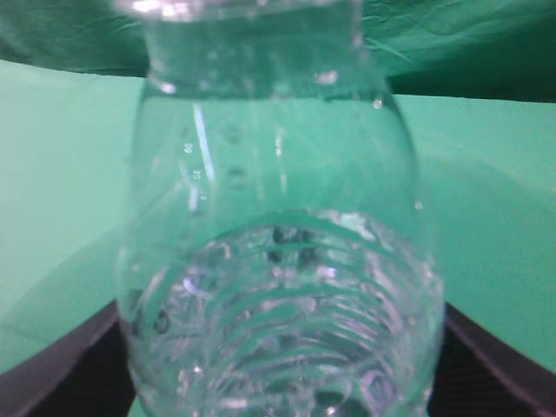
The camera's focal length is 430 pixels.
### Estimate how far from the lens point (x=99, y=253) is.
26.8 centimeters

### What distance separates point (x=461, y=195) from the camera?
28.4 centimeters

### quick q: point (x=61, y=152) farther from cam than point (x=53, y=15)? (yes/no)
no

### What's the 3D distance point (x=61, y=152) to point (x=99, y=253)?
16.9 centimeters

